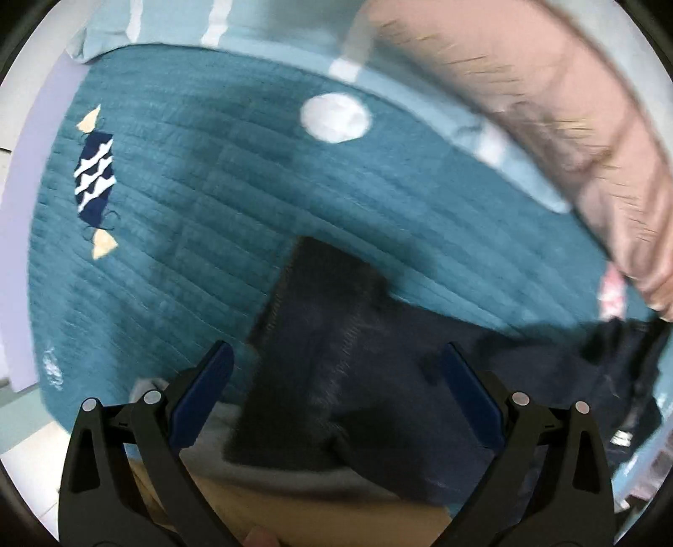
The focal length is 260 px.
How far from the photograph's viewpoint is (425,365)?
155mm

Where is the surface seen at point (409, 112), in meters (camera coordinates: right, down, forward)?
(0.047, -0.103, 0.139)

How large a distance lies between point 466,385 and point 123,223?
0.255 m

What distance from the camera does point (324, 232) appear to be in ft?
0.495

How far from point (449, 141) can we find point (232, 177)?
14.3cm

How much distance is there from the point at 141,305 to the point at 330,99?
0.685 feet

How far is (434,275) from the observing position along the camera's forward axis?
150 mm

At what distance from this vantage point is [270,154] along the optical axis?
147 mm

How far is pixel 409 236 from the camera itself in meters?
0.148

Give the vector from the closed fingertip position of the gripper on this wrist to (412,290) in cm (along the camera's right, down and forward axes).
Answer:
(4.6, -2.3, 2.1)

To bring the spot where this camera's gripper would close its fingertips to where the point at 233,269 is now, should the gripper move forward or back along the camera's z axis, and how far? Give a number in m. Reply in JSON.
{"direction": "forward", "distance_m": 0.026}

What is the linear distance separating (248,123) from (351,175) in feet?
0.259

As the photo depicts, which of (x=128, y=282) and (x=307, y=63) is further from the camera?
(x=128, y=282)

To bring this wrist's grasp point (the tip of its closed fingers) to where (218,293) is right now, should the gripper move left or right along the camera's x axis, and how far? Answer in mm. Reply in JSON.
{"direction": "left", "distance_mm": 79}

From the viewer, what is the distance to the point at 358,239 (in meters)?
0.150

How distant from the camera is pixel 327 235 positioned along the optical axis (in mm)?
151

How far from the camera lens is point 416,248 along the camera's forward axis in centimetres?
14.9

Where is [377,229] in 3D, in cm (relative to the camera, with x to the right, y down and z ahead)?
(2.4, -2.4, 14.9)

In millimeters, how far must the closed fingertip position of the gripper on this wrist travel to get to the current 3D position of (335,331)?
17

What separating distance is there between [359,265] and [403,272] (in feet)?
0.088

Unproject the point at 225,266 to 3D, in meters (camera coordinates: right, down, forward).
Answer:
(-0.072, -0.003, 0.156)

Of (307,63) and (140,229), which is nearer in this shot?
(307,63)

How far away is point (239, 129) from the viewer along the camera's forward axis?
0.474 feet

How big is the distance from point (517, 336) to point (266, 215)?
19.5 centimetres
